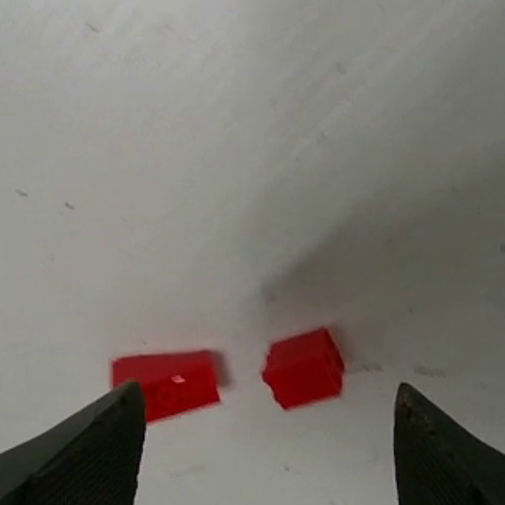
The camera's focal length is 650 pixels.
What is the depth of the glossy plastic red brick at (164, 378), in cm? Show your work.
True span ≈ 2.0 cm
Opposite edges: (161, 354), (169, 416)
Span in pixels = √((169 - 161)² + (416 - 354)²) = 63 px
Distance from the camera = focal length · true span / span in pixels = 650 · 2.0 / 63 = 20.6 cm
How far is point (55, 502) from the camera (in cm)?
9.4
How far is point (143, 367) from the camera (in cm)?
20.9
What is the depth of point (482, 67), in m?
0.156
